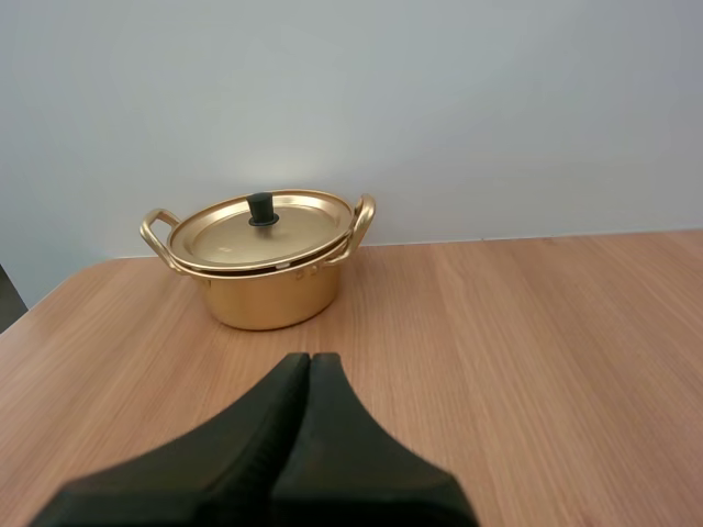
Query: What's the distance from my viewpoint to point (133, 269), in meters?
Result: 0.496 meters
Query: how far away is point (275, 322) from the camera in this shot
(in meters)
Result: 0.362 meters
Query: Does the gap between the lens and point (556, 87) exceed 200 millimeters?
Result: yes
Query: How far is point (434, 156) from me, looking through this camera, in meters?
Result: 0.451 meters
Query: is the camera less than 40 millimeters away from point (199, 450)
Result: no
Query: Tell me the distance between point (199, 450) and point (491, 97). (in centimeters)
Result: 43.2 centimeters
